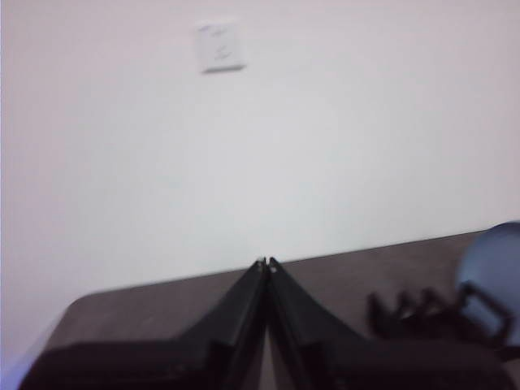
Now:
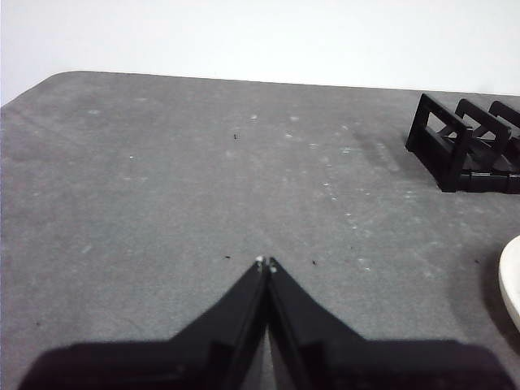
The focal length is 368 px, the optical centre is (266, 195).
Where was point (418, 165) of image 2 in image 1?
hidden
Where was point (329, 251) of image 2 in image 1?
out of view
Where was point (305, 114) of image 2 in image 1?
hidden
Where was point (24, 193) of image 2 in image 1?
out of view
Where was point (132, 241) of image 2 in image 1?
out of view
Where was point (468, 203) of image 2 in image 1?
out of view
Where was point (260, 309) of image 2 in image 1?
on the gripper
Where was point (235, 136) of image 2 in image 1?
hidden
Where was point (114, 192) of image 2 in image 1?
out of view
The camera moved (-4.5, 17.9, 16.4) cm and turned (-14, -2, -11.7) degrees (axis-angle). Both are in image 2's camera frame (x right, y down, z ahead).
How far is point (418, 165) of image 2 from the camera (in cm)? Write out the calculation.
Same point in image 1: hidden, so can't triangulate
Estimated depth ≈ 47.2 cm
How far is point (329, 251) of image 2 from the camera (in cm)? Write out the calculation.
Same point in image 1: out of view, so can't triangulate
Estimated depth ≈ 32.0 cm
